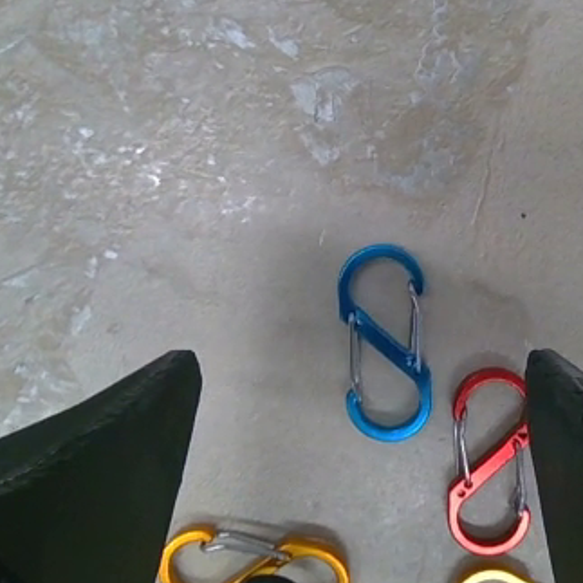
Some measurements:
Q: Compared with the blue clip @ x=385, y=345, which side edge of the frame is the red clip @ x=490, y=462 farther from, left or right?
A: left
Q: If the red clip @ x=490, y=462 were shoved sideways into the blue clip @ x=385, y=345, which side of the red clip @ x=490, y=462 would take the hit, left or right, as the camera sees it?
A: left
